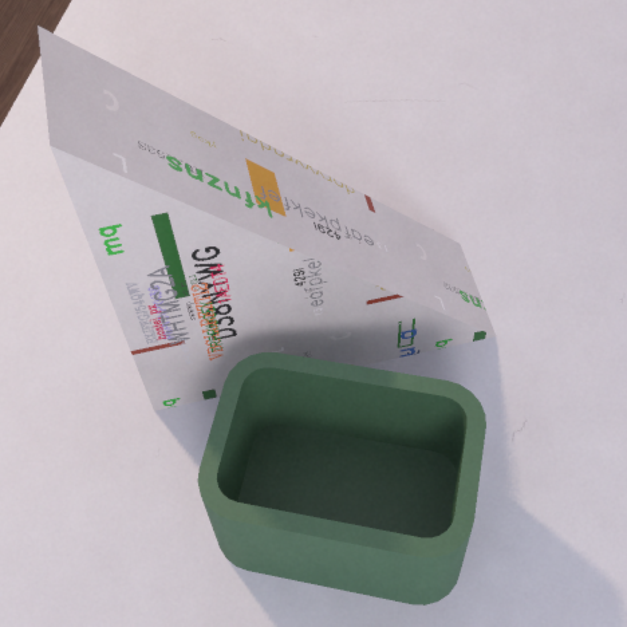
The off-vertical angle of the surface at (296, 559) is 0°.
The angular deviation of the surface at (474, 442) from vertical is 90°.
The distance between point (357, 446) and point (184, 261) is 0.102 meters.
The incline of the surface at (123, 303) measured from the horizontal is 90°.
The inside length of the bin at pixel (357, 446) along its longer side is 0.075 meters.
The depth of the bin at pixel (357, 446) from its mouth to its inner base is 0.043 meters.
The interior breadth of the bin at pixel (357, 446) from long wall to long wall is 0.048 meters.
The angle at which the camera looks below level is 57°.
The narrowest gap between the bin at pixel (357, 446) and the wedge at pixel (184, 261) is 0.014 meters.
